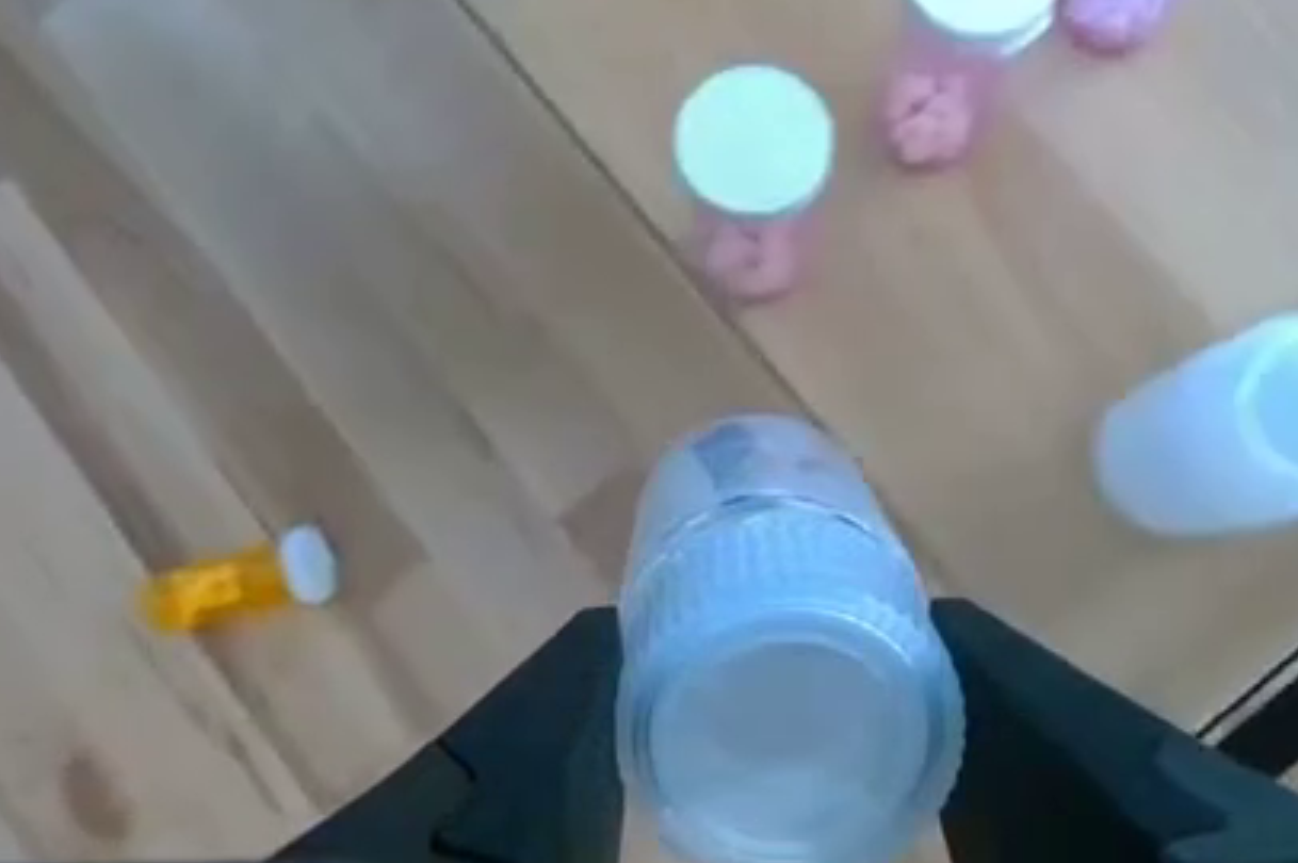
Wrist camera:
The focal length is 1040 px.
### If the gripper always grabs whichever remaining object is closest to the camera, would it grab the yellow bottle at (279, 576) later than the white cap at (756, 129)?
yes

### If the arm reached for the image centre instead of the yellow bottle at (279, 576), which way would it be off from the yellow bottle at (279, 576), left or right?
right

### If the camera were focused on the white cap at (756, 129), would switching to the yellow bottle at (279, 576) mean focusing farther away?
yes

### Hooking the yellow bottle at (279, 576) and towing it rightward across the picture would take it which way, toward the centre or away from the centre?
toward the centre

